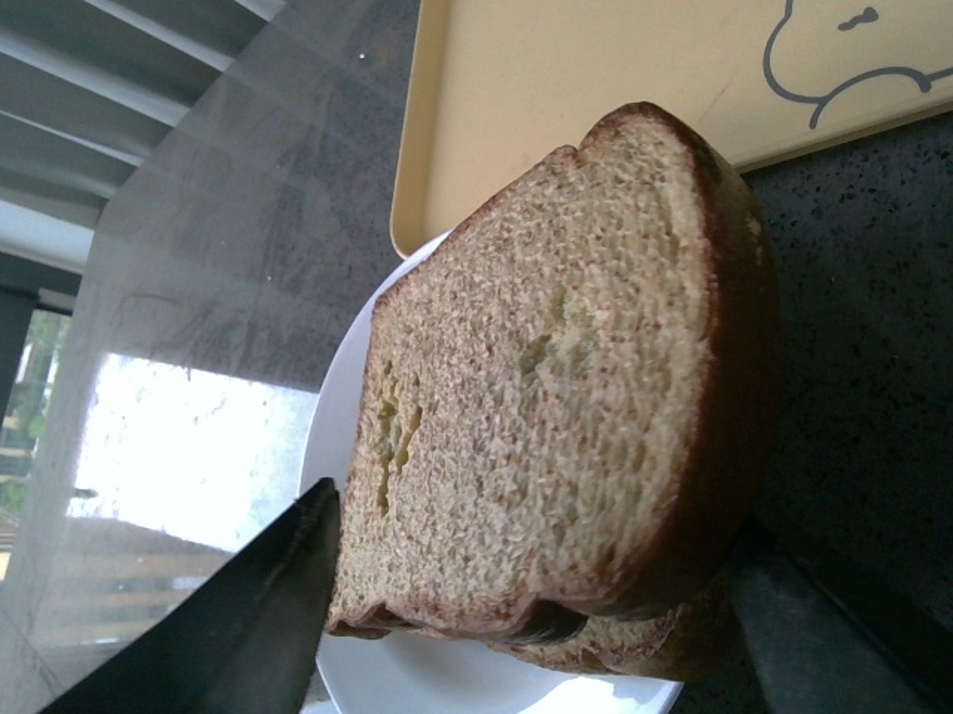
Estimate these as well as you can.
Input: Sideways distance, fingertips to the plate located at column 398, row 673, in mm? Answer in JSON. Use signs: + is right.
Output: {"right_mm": -36}
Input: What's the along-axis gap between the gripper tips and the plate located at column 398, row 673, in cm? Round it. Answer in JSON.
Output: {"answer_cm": 5}
